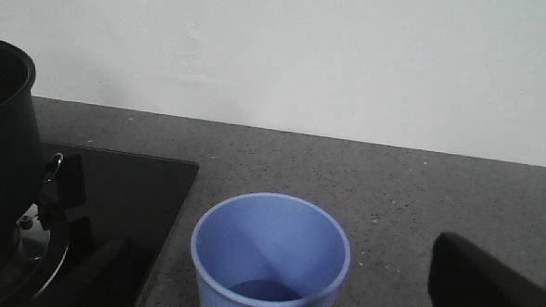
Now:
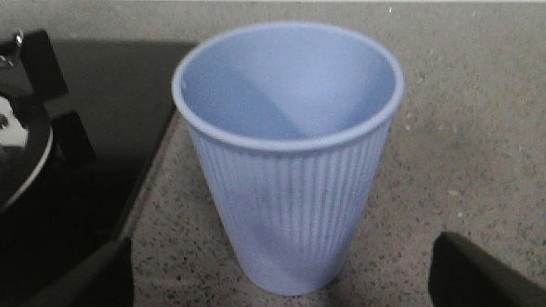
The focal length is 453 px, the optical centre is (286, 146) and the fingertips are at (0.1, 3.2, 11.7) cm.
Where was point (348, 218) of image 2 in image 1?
out of view
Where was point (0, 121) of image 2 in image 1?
[26, 222]
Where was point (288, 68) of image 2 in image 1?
[272, 225]
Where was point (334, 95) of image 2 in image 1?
[303, 250]
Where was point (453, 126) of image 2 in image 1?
[397, 267]
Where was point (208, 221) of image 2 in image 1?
out of view
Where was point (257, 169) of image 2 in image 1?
out of view
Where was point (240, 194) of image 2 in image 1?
out of view
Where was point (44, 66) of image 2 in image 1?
[72, 181]
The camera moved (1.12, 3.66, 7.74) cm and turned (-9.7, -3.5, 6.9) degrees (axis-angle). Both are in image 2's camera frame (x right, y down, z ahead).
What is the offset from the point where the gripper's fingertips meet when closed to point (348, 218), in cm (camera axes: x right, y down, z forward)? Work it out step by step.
Same point in image 1: out of view, so can't triangulate
Depth by eye: about 18.2 cm
Right of the camera = (x - centre x) * depth / focal length = (348 - 286) * 18.2 / 453 = 2.5 cm
Down from the camera = (y - centre y) * depth / focal length = (218 - 146) * 18.2 / 453 = 2.9 cm
From the fingertips = (right, down, depth) - fingertips = (2.5, 2.9, 18.2) - (0.1, 3.2, 11.7) = (2.4, -0.3, 6.5) cm
Would the fingertips close on that exact spot? no
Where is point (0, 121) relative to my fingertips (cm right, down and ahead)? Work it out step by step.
Same point in image 1: (26, 222)
Lens distortion: small
With the camera's turn undone = (26, 222) rotated by (9.7, 3.5, -6.9) degrees = (72, 171)
Disparity in x = 72 - 0 = 72 px
Pixels from centre = 72 - 286 = -214 px
Depth = (focal length * move right - pixels from centre * move ahead) / disparity = (453 * 1.12 - (-214) * 7.74) / 72 = (507.36 - (-1656.36)) / 72 = 2163.72 / 72 = 30.1 cm
Right of the camera: about -18.7 cm
Down from the camera: about -1.7 cm
From the fingertips = (right, down, depth) - fingertips = (-18.7, -1.7, 30.1) - (0.1, 3.2, 11.7) = (-18.8, -4.9, 18.4) cm
Would the fingertips close on that exact spot? no
